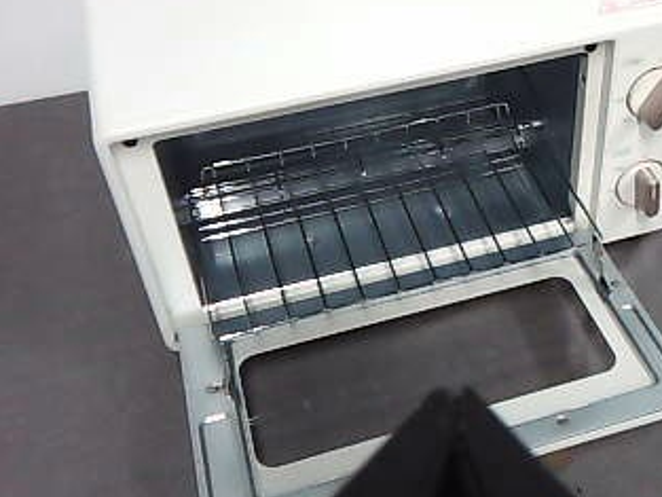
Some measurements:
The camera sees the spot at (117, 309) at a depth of 71.2 cm.
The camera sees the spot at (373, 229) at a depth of 68.7 cm.
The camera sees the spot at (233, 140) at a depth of 73.6 cm.
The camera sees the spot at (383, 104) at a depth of 74.1 cm.
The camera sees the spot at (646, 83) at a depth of 56.4 cm.
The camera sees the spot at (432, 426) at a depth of 11.6 cm.
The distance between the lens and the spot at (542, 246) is 64.7 cm.
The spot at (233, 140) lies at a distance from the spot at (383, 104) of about 11.7 cm.
